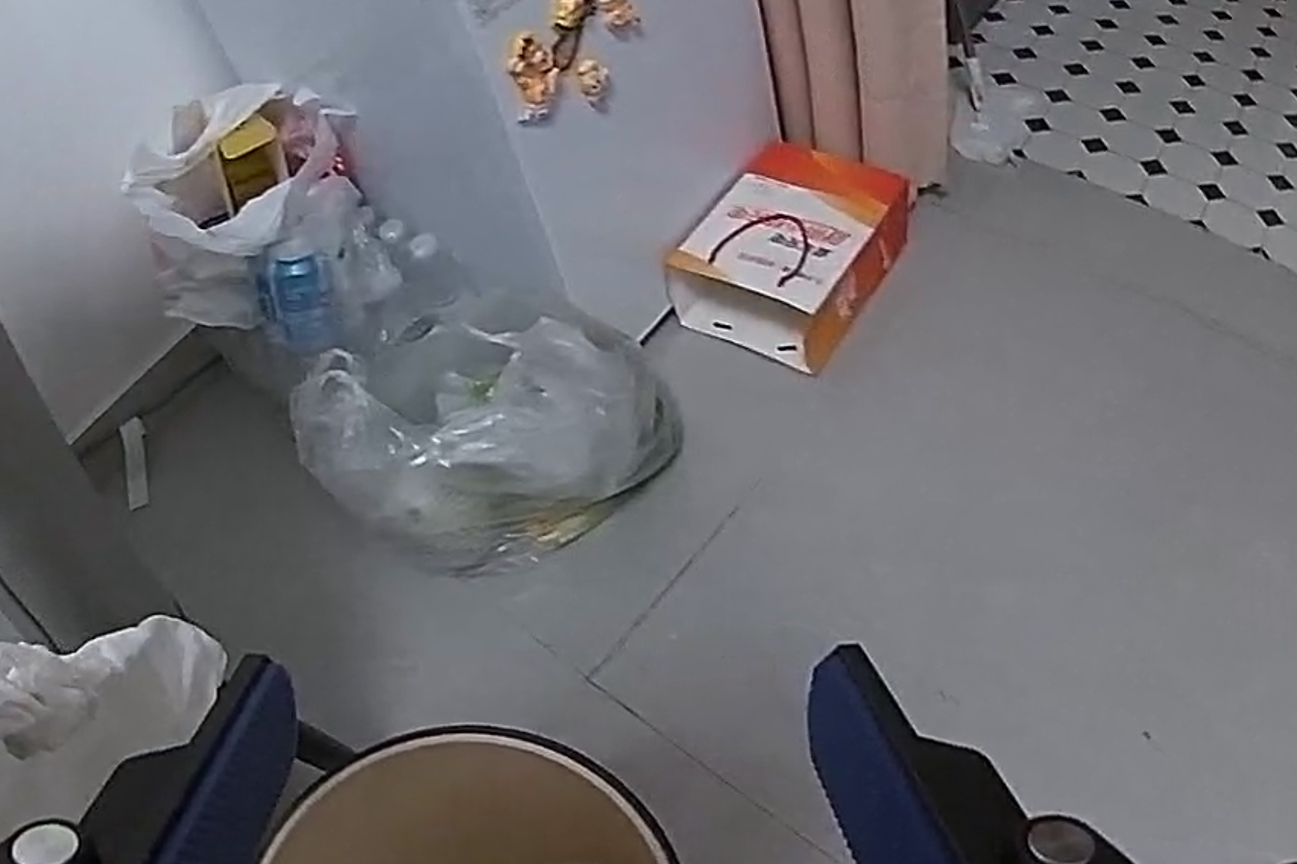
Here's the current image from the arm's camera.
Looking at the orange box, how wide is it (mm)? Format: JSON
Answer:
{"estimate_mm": 223}
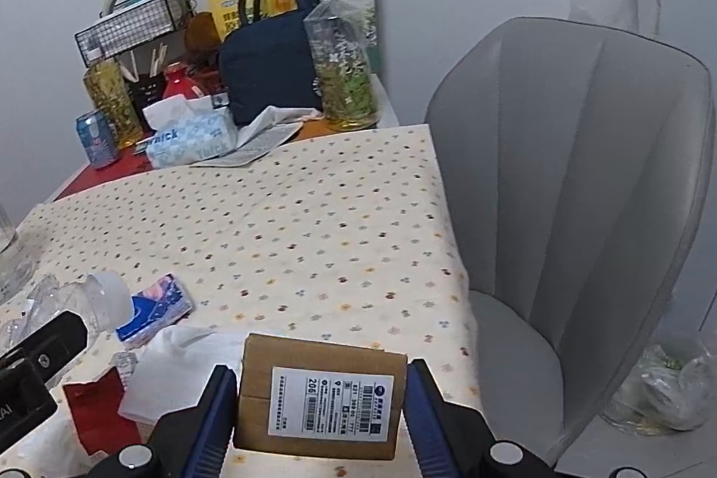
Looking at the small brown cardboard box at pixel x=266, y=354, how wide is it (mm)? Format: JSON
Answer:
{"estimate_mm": 42}
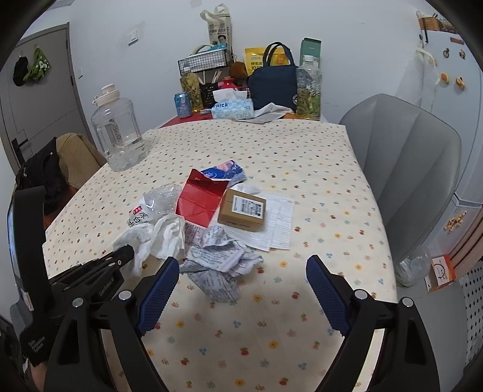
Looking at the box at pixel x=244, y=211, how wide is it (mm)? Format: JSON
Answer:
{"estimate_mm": 49}
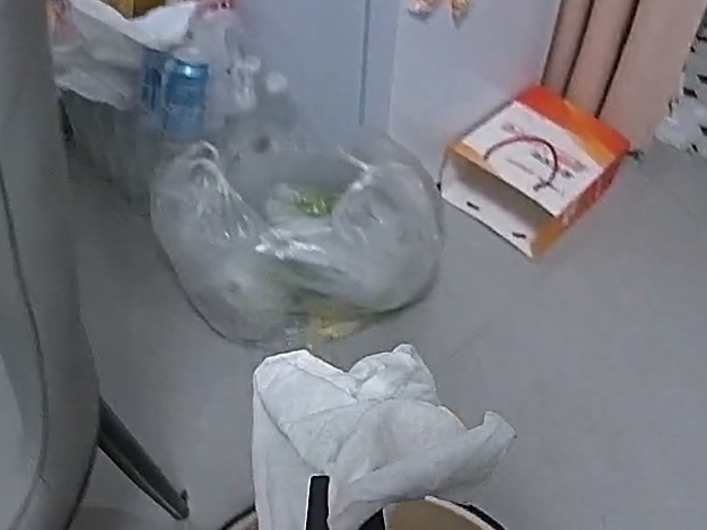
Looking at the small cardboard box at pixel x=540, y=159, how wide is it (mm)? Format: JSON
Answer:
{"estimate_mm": 223}
